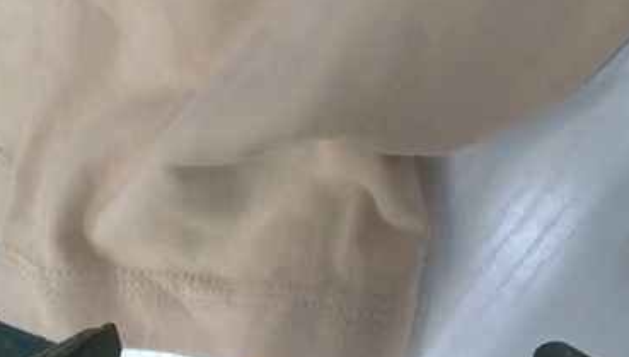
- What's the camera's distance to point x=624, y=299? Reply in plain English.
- Looking through the camera, point x=624, y=299 is about 154 mm away.
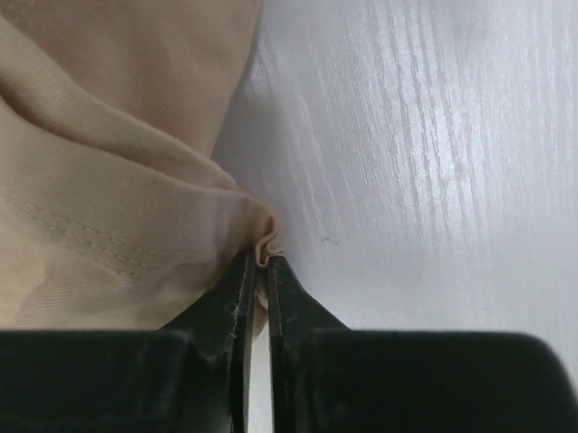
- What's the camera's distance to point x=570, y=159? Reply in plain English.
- Looking through the camera, point x=570, y=159 is about 136 mm away.
